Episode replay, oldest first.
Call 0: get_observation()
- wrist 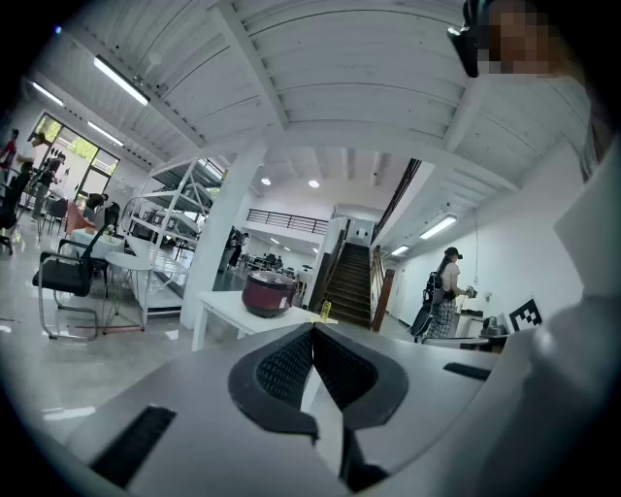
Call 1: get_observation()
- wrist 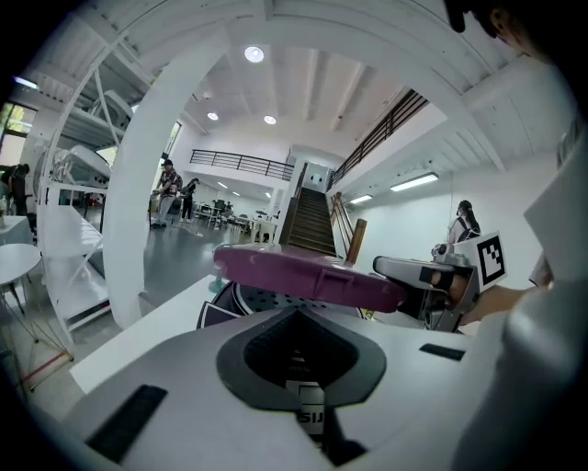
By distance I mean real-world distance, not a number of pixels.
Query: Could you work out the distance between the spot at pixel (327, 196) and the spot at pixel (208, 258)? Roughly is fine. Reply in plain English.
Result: From the spot at pixel (327, 196) to the spot at pixel (208, 258) it is 5.3 m.
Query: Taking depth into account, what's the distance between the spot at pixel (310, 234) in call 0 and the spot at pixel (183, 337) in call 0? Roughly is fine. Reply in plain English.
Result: The real-world distance between the spot at pixel (310, 234) in call 0 and the spot at pixel (183, 337) in call 0 is approximately 6.8 m.
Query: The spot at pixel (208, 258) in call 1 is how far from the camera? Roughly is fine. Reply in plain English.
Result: The camera is separated from the spot at pixel (208, 258) in call 1 by 2.1 m.
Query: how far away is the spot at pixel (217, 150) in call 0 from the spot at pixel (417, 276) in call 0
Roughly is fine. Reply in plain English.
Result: Straight-line distance, the spot at pixel (417, 276) in call 0 to the spot at pixel (217, 150) in call 0: 5.8 m.
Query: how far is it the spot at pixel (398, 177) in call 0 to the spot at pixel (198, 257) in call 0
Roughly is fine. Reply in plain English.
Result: The actual distance between the spot at pixel (398, 177) in call 0 and the spot at pixel (198, 257) in call 0 is close to 8.1 m.
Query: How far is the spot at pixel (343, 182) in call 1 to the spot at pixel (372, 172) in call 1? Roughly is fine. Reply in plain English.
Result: distance from the spot at pixel (343, 182) in call 1 to the spot at pixel (372, 172) in call 1 is roughly 1.7 m
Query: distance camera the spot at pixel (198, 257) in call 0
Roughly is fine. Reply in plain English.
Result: Along the camera's viewing axis, the spot at pixel (198, 257) in call 0 is 1.5 m out.
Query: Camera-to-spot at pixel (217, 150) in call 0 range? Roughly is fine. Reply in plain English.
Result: From the lens, the spot at pixel (217, 150) in call 0 is about 2.1 m away.
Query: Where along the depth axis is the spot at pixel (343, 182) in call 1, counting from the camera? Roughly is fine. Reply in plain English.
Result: The camera depth at the spot at pixel (343, 182) in call 1 is 4.3 m.
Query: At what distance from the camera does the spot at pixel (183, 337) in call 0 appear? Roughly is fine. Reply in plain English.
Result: The spot at pixel (183, 337) in call 0 has a depth from the camera of 1.2 m.
